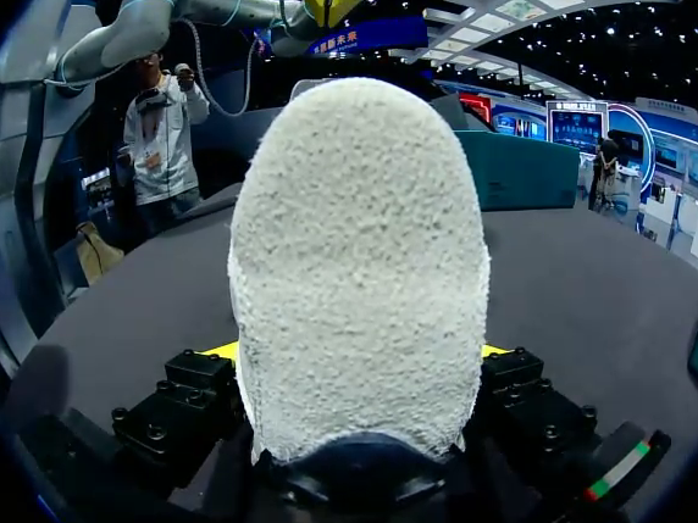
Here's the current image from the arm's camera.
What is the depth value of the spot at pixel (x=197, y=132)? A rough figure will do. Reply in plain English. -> Roughly 2.07 m.
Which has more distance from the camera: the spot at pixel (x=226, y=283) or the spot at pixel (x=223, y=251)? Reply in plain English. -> That's the spot at pixel (x=223, y=251).
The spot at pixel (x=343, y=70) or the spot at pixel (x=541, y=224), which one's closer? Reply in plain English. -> Closer: the spot at pixel (x=541, y=224)
